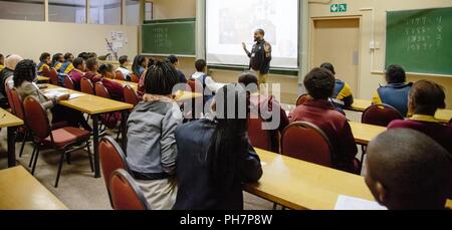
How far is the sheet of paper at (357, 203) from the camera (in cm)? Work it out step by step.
Edge pixels: (333, 208), (387, 208)
Physical span ≈ 21.4 cm
Apparent span = 387 - 333 = 54 px
Focal length ≈ 360 px
Depth = focal length * physical span / apparent span = 360 * 21.4 / 54 = 142.7 cm
